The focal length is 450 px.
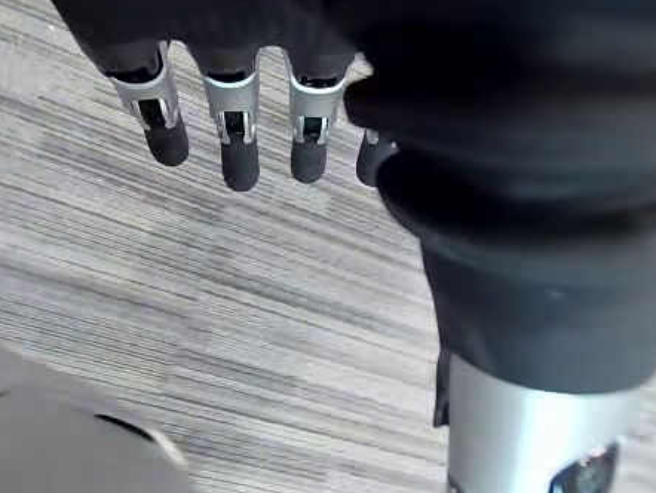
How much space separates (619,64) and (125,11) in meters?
0.079

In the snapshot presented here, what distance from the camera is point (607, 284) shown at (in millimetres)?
66

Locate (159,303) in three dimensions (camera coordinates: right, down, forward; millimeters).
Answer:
(-192, 66, 501)

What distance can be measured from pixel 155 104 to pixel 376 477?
0.577 meters

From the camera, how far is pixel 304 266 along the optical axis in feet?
1.866

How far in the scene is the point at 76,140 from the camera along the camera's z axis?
477mm

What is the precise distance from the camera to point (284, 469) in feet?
1.791

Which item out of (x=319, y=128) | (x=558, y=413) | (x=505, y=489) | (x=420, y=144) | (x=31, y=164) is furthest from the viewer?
(x=31, y=164)

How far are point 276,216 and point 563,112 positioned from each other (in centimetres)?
51.7

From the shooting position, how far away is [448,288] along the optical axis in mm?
82

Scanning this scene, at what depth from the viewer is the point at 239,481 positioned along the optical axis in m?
0.526

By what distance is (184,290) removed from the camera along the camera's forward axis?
513 mm

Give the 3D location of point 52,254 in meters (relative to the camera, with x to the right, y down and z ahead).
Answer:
(-0.295, 0.009, 0.463)

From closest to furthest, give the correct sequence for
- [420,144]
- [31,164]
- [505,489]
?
[420,144] → [505,489] → [31,164]

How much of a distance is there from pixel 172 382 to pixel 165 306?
8.6cm

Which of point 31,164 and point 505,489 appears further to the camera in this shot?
point 31,164

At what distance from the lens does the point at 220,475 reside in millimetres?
518

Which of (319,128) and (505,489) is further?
(319,128)

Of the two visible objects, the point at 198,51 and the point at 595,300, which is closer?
the point at 595,300

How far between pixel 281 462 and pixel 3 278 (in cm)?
37.3

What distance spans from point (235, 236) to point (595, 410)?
18.66 inches

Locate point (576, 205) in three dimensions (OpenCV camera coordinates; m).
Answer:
(0.033, -0.005, 0.062)

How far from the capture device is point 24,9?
1.525ft
